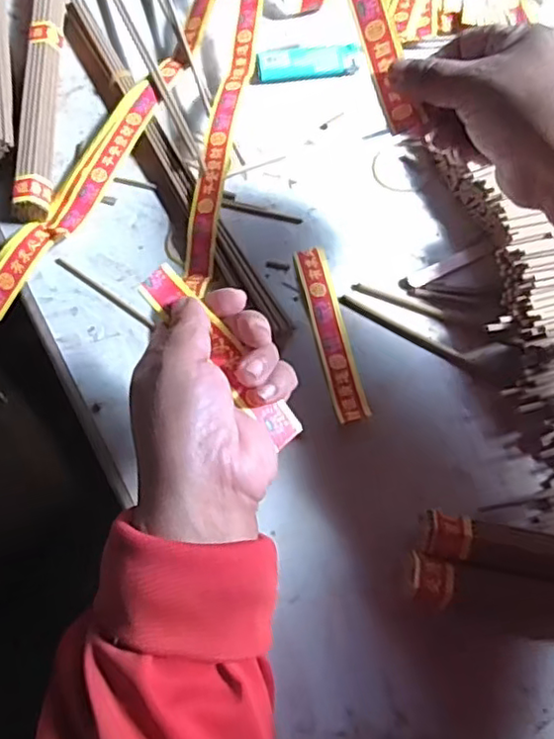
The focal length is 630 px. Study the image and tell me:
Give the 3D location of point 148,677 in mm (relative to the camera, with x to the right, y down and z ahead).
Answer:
(-50, 120, 244)

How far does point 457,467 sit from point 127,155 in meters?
0.300

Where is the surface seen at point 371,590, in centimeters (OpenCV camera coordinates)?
(5.1, 12.1, 35.6)

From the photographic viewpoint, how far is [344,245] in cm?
43.7

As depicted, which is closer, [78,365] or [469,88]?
[469,88]

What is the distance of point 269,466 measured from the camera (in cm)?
28.7

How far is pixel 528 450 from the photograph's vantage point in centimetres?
39.6

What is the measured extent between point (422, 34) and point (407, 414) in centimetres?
30.9

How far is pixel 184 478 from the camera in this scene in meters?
0.261

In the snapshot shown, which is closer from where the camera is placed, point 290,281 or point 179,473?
point 179,473

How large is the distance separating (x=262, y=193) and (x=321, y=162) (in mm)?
50

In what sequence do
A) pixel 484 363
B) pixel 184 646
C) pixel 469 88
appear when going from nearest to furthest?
1. pixel 184 646
2. pixel 469 88
3. pixel 484 363

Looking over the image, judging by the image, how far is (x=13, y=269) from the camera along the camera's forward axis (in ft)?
1.312

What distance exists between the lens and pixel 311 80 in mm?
480

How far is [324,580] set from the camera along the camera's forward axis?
35.7 cm

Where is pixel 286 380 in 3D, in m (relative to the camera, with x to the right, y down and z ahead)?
(0.004, 0.005, 0.313)

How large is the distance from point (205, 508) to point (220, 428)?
34 mm

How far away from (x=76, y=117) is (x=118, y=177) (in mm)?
68

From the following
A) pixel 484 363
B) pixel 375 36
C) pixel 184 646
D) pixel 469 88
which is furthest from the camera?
pixel 484 363

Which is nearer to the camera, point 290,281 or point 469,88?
point 469,88

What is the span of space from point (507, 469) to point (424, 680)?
5.06 inches

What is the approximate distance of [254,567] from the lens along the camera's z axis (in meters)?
0.277

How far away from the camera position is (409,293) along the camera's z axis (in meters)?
0.427
